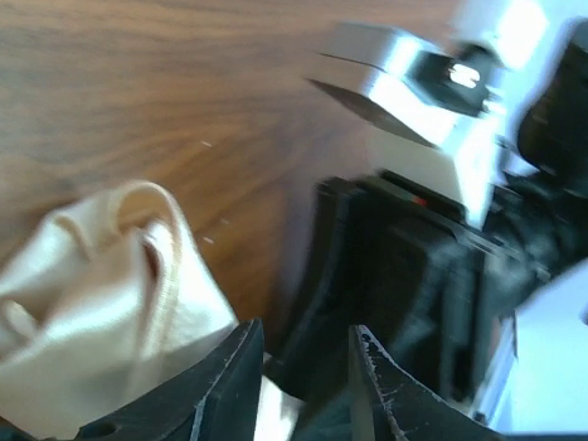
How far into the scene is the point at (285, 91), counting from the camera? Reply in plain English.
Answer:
In this image, the depth of the point at (285, 91) is roughly 9.3 in.
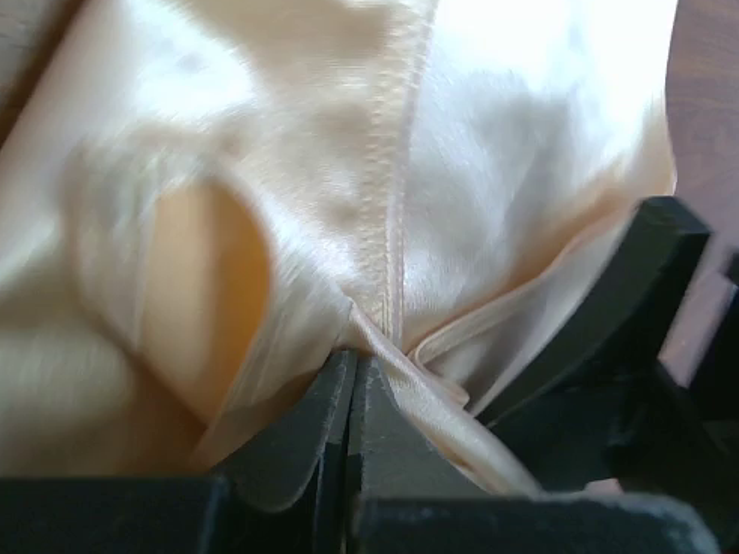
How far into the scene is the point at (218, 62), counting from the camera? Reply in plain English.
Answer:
In this image, the depth of the point at (218, 62) is roughly 4.4 in.
